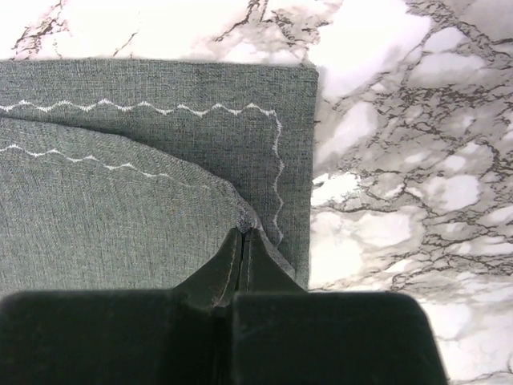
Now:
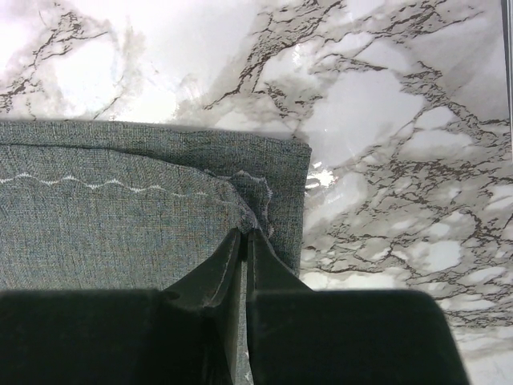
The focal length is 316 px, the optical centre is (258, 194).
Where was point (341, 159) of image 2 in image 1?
[350, 87]
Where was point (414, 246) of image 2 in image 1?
[429, 182]
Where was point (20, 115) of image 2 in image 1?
[48, 54]
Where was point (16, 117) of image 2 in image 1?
[44, 56]
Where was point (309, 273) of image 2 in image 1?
[322, 212]
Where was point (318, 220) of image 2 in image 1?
[329, 154]
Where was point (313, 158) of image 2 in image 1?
[321, 87]
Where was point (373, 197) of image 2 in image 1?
[384, 128]
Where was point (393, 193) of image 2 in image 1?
[404, 123]
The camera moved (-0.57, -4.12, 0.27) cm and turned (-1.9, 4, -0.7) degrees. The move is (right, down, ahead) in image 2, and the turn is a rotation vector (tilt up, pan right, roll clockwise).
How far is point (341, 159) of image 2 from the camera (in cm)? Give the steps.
Match in image 1: (350, 87)
Lens distortion: small
With the camera's turn undone = (350, 87) rotated by (1.9, -4, 0.7) degrees = (329, 78)
Parallax in y = 78 - 159 = -81 px
Pixels from centre = 78 - 194 = -116 px
Depth = (focal length * move down - pixels from centre * move ahead) / parallax = (316 * (-4.12) - (-116) * 0.27) / (-81) = (-1301.92 - (-31.32)) / (-81) = -1270.6 / (-81) = 15.7 cm
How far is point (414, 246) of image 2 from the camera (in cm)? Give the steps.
Match in image 1: (429, 182)
Lens distortion: small
With the camera's turn undone = (429, 182) rotated by (1.9, -4, 0.7) degrees = (402, 174)
Parallax in y = 174 - 246 = -72 px
Pixels from centre = 174 - 194 = -20 px
Depth = (focal length * move down - pixels from centre * move ahead) / parallax = (316 * (-4.12) - (-20) * 0.27) / (-72) = (-1301.92 - (-5.4)) / (-72) = -1296.52 / (-72) = 18.0 cm
